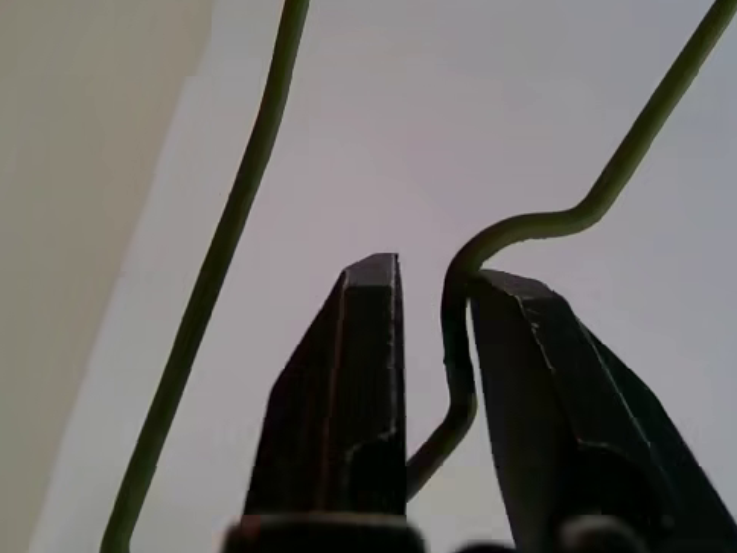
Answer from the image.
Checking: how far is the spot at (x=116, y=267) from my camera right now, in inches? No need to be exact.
Roughly 22 inches.

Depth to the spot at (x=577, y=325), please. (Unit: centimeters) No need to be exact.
Depth: 8 centimeters.

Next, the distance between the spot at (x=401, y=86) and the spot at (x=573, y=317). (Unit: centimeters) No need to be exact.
Around 50 centimeters.

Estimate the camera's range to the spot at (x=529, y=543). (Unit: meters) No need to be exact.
Depth: 0.07 meters.

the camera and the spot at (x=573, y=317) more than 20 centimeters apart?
no

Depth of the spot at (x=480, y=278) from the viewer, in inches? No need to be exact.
4 inches from the camera.

